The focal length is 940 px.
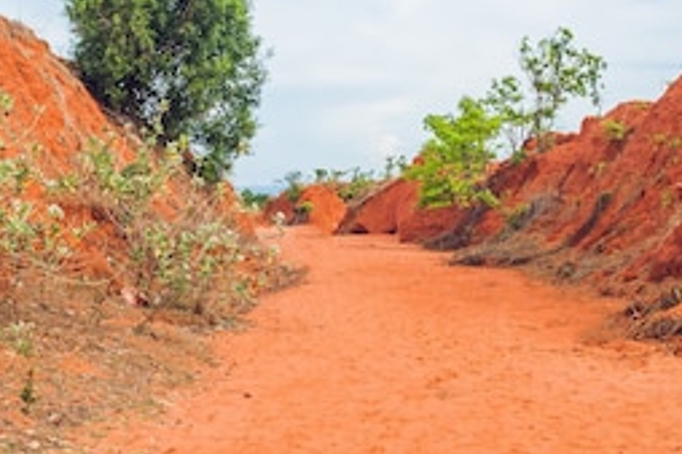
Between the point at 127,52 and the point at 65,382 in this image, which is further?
the point at 127,52

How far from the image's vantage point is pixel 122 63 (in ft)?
60.6

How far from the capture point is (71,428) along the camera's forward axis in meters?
7.38

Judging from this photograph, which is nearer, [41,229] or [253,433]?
[253,433]

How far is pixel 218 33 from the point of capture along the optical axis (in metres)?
19.1

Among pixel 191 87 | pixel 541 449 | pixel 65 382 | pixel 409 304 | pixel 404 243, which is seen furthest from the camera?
pixel 404 243

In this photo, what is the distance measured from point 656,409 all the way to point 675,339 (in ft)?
10.9

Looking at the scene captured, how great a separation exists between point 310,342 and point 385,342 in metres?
0.96

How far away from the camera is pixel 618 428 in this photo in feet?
24.8

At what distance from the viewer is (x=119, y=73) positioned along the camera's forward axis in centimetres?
1860

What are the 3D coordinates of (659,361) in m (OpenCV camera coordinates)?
(3.49, 1.46, 10.29)

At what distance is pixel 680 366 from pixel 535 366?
1.52 metres

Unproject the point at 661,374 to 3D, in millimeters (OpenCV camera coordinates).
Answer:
(3278, 1497, 9582)

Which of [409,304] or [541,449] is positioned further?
[409,304]

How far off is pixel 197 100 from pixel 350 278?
16.5ft

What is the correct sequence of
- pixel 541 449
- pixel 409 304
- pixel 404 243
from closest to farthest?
pixel 541 449
pixel 409 304
pixel 404 243

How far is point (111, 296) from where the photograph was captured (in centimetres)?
1273

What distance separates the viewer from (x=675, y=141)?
750 inches

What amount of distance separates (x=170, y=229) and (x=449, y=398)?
5398mm

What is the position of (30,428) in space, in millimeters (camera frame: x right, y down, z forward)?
(-2247, 1454, 7124)

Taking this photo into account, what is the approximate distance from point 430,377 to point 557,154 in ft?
66.0

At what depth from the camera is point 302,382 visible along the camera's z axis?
9.79 m

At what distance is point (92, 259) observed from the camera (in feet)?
43.0
